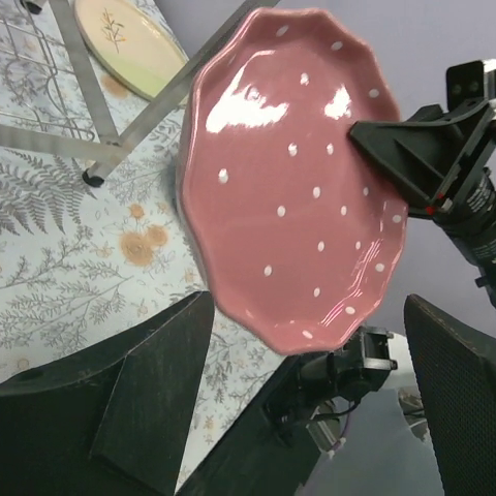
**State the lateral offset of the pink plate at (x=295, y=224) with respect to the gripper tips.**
Left 7 mm

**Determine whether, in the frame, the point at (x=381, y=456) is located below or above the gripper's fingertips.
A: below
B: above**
A

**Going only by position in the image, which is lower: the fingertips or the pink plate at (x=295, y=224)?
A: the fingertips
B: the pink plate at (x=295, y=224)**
A

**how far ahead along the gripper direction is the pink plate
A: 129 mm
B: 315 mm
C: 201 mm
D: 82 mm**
D

